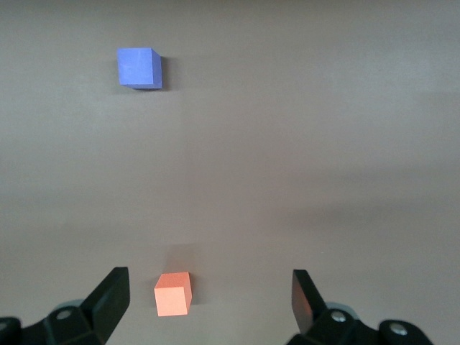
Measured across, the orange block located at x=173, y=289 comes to 75mm.
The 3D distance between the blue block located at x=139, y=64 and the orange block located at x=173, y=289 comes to 430mm.
